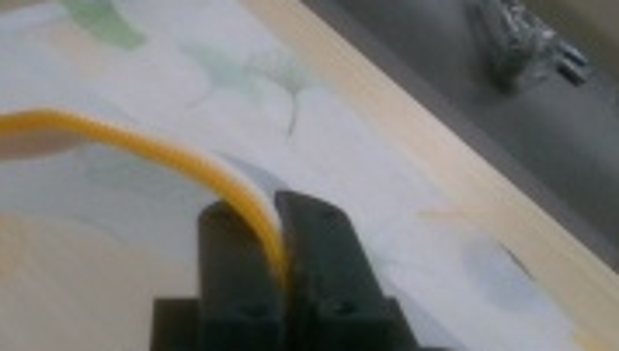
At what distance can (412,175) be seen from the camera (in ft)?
1.477

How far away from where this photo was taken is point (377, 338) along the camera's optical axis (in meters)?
0.079

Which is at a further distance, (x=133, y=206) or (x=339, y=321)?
(x=133, y=206)

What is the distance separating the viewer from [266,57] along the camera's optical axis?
45.4cm

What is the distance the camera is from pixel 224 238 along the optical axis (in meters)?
0.097

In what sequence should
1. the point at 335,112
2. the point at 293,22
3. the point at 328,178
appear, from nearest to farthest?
the point at 328,178 → the point at 335,112 → the point at 293,22

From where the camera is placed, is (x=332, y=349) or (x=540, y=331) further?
(x=540, y=331)

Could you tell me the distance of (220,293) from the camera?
0.082 m

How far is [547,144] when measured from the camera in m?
1.994

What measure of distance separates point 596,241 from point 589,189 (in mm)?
177

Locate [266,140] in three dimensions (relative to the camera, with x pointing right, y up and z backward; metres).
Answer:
(-0.025, 0.018, -0.406)

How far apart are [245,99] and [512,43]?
1774 mm

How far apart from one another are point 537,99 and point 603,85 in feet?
1.180

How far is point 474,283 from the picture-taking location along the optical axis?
41.3 centimetres

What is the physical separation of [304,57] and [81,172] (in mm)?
190

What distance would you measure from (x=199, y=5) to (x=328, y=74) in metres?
0.090

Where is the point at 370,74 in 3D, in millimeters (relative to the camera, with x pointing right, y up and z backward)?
(37, 64, -500)

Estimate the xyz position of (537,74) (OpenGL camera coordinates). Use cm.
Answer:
(59.6, 26.7, -214.4)

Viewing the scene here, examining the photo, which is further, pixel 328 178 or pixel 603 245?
pixel 603 245

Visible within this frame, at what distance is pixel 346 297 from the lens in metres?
0.083

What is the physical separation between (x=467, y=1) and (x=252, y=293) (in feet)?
7.622

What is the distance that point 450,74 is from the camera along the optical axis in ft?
6.519

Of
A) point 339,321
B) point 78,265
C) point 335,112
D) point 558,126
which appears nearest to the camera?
point 339,321
